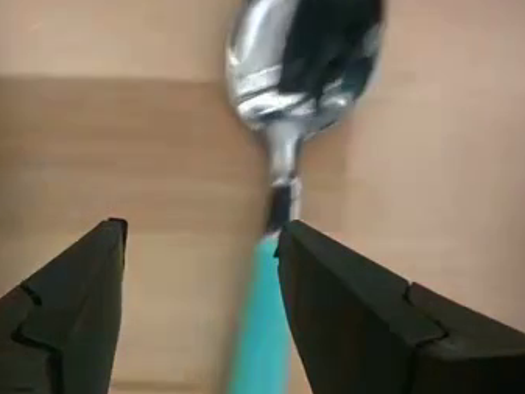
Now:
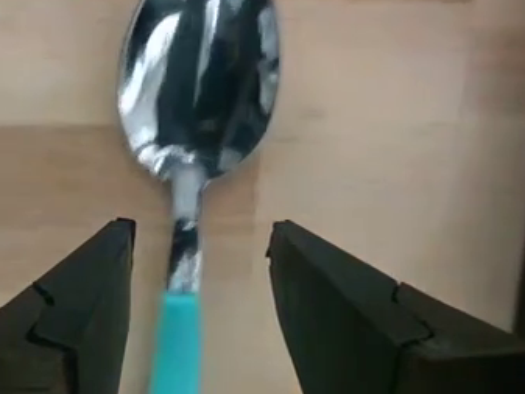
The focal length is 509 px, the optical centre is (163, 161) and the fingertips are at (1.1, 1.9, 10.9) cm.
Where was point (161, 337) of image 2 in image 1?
[253, 290]
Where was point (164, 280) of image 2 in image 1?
[261, 229]
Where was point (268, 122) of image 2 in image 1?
[364, 86]
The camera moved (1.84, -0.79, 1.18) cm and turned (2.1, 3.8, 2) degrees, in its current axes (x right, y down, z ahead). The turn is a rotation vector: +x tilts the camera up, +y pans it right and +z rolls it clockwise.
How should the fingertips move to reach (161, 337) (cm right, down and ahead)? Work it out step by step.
Same point in image 1: (253, 290)
Lens distortion: small
Without the rotation = (253, 290) rotated by (-2.1, -3.8, -2) degrees = (224, 306)
Shift in x = 224 - 161 = 63 px
Pixels from centre = 224 - 163 = 61 px
Depth = (focal length · move right - pixels from centre · move ahead) / shift = (509 · 1.84 - 61 · 1.18) / 63 = (936.56 - 71.98) / 63 = 864.58 / 63 = 13.7 cm
Right of the camera = (x - centre x) · depth / focal length = (161 - 163) · 13.7 / 509 = -0.1 cm
Down from the camera = (y - centre y) · depth / focal length = (337 - 161) · 13.7 / 509 = 4.7 cm
Offset = (right, down, depth) - fingertips = (-0.1, 4.7, 13.7) - (1.1, 1.9, 10.9) = (-1.2, 2.8, 2.8) cm
Would the fingertips close on that exact spot? no
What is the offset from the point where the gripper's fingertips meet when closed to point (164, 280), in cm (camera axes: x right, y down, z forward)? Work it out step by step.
Same point in image 1: (261, 229)
Lens distortion: small
Without the rotation = (261, 229) rotated by (-2.1, -3.8, -2) degrees = (229, 244)
Shift in x = 229 - 164 = 65 px
Pixels from centre = 229 - 163 = 66 px
Depth = (focal length · move right - pixels from centre · move ahead) / shift = (509 · 1.84 - 66 · 1.18) / 65 = (936.56 - 77.88) / 65 = 858.68 / 65 = 13.2 cm
Right of the camera = (x - centre x) · depth / focal length = (164 - 163) · 13.2 / 509 = 0.0 cm
Down from the camera = (y - centre y) · depth / focal length = (280 - 161) · 13.2 / 509 = 3.1 cm
Offset = (right, down, depth) - fingertips = (0.0, 3.1, 13.2) - (1.1, 1.9, 10.9) = (-1.1, 1.2, 2.3) cm
Would the fingertips close on that exact spot? no
